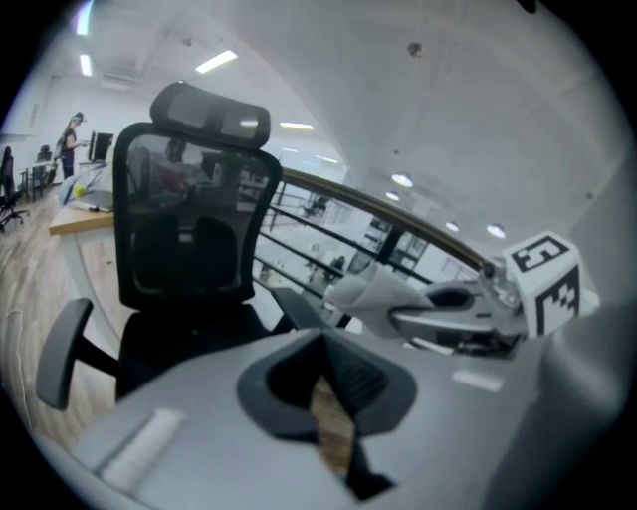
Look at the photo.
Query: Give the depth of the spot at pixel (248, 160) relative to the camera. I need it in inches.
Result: 16 inches
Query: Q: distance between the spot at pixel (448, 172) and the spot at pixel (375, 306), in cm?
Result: 504 centimetres
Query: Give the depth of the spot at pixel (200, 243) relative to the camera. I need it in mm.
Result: 375 millimetres
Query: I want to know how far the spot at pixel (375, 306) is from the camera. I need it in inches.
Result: 6 inches
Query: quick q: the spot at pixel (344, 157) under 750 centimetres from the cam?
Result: yes
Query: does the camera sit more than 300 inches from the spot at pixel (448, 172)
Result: no
